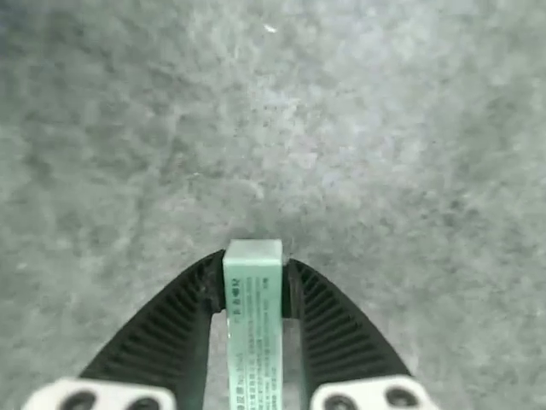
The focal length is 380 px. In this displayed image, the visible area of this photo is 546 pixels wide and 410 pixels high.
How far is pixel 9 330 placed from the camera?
0.130m

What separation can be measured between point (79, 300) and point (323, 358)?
0.285 ft

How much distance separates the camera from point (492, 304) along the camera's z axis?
0.129m

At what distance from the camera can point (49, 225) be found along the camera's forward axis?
122 mm

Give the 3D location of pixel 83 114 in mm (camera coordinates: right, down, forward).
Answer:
(-58, -27, 114)

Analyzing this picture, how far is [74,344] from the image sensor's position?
131 mm

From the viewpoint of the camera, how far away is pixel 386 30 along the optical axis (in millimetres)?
109

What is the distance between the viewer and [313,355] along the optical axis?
87 mm

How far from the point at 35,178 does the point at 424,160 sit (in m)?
0.119

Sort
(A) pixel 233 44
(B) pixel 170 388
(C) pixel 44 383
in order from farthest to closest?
(C) pixel 44 383 → (A) pixel 233 44 → (B) pixel 170 388

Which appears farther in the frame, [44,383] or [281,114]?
[44,383]

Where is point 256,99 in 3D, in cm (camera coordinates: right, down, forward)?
(-0.7, -3.1, 11.3)

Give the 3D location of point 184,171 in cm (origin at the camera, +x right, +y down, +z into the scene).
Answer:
(-3.0, -1.0, 11.8)

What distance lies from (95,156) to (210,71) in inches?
1.70

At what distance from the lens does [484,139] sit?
0.117 meters

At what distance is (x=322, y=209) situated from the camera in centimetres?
12.1

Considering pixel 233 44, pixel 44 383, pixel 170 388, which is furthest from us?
pixel 44 383

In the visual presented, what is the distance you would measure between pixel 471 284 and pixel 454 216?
2.5cm

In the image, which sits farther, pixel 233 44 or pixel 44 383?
pixel 44 383

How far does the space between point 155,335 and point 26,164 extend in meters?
0.070

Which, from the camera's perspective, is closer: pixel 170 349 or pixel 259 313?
pixel 170 349

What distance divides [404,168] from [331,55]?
4.0 centimetres

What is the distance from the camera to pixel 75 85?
0.112 meters
